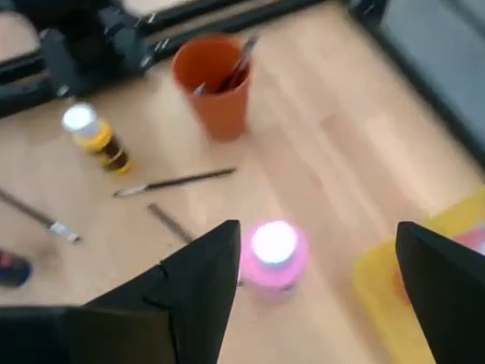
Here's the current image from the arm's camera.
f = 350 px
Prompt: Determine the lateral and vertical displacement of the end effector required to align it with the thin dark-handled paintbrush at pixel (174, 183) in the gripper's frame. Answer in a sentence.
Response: Move the gripper 5.8 inches to the left and 3.8 inches down.

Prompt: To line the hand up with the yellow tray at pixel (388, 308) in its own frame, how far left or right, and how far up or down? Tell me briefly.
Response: Move 3.6 inches to the right and 7.9 inches down.

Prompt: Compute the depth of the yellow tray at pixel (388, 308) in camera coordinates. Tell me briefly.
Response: 14.4 inches or so.

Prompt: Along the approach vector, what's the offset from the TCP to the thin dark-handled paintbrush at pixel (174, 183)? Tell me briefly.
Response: It's 11.3 inches.

